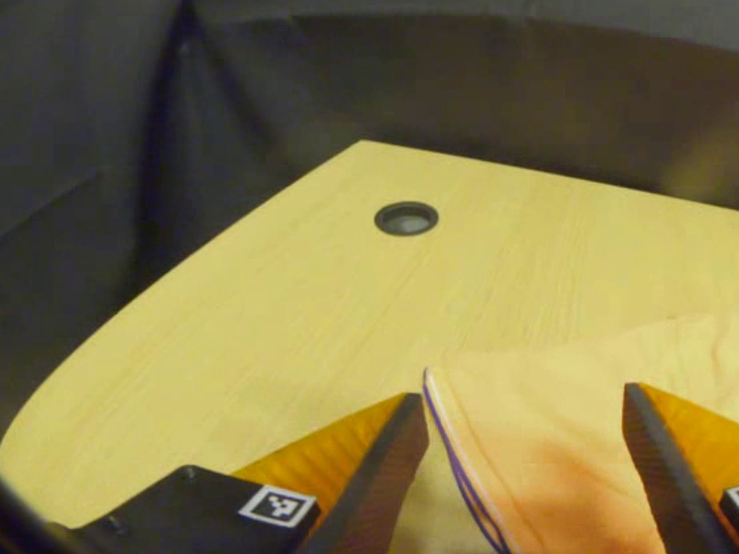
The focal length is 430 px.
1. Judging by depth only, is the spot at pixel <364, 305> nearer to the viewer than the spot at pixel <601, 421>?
Nope
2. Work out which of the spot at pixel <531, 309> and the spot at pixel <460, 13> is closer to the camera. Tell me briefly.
The spot at pixel <531, 309> is nearer.
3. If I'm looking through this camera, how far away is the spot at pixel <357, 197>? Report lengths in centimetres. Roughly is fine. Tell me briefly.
It's roughly 43cm from the lens.
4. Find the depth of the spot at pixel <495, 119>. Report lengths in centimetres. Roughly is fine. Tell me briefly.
43cm or so.
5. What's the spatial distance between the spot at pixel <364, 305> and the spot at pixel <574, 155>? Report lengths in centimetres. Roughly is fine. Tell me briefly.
30cm or so.
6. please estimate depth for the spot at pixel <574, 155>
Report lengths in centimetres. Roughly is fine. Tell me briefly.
Estimated at 41cm.
